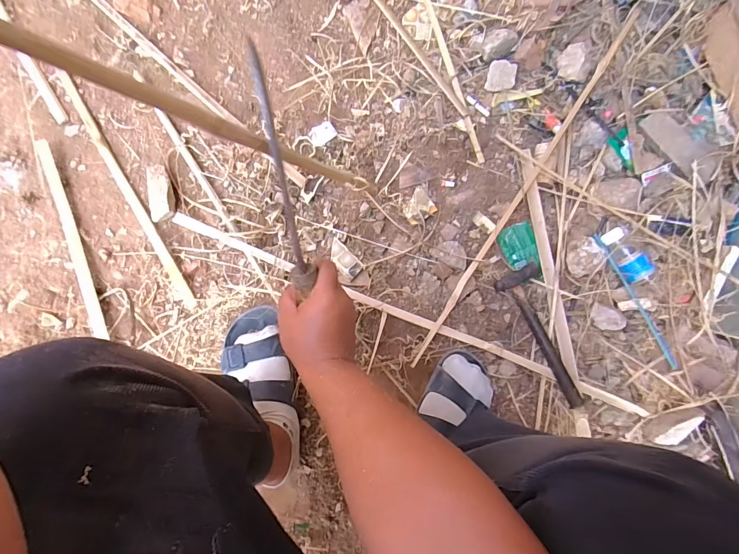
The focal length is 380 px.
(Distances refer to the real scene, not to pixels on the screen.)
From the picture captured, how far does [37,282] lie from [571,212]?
94.6cm

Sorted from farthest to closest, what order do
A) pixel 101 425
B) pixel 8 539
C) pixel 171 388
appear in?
pixel 171 388 > pixel 101 425 > pixel 8 539

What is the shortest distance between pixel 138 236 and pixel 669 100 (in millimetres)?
957

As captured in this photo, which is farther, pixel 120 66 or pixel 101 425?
pixel 120 66

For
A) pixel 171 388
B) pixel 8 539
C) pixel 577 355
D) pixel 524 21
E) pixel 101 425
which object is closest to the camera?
pixel 8 539

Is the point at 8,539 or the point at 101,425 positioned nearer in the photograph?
the point at 8,539

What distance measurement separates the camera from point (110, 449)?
0.752 feet

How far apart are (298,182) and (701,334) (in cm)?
70.3

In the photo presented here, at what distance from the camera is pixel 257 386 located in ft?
1.880

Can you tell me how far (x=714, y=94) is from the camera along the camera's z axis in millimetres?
629

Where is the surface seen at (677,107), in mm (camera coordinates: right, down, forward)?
(522, -288, 643)

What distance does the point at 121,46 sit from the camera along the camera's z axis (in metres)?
0.736

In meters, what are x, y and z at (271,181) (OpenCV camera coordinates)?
(-0.179, -0.173, 0.690)

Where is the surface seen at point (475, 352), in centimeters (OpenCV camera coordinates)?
(17.6, 12.6, 62.8)

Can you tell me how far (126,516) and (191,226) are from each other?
505mm

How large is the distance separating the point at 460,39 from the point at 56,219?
2.679 feet

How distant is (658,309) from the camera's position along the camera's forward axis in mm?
609

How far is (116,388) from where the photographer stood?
24.2 centimetres

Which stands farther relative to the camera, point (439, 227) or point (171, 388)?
point (439, 227)

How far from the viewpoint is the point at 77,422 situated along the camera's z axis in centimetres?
22.2

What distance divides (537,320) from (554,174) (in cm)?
25.7

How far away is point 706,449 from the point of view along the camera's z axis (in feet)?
1.896

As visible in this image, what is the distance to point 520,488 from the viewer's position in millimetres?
290
